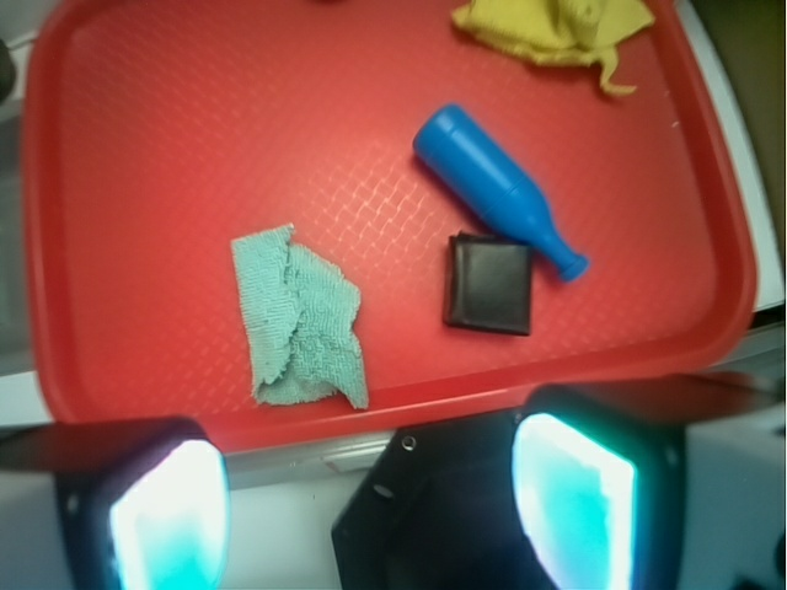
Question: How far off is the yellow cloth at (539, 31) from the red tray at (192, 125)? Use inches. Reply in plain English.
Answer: Straight-line distance, the red tray at (192, 125) to the yellow cloth at (539, 31): 8.4 in.

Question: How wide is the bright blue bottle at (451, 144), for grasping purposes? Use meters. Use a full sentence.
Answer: The physical width of the bright blue bottle at (451, 144) comes out to 0.030 m.

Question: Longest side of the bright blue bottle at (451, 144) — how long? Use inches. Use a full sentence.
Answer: The true length of the bright blue bottle at (451, 144), not its pixel size, is 4.4 in.

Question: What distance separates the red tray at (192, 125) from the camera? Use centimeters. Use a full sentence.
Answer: The red tray at (192, 125) is at a depth of 23.4 cm.

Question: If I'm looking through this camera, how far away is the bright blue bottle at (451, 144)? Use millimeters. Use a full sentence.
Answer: The bright blue bottle at (451, 144) sits 202 mm from the camera.

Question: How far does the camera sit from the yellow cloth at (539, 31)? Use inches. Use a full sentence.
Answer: The depth of the yellow cloth at (539, 31) is 9.0 in.

